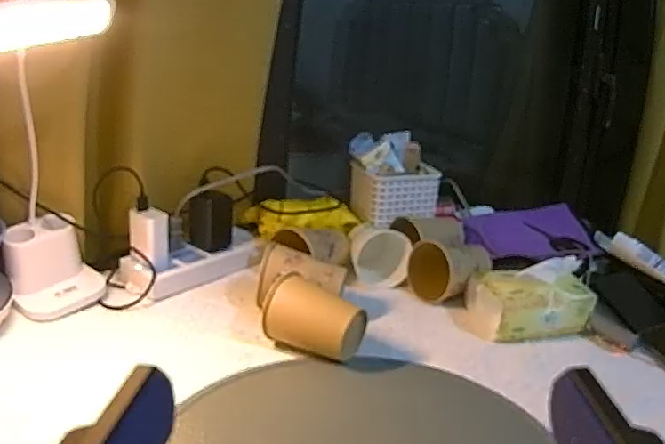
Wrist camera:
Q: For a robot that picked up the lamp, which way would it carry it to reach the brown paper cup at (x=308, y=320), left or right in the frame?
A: right
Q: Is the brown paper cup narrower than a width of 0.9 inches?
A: no
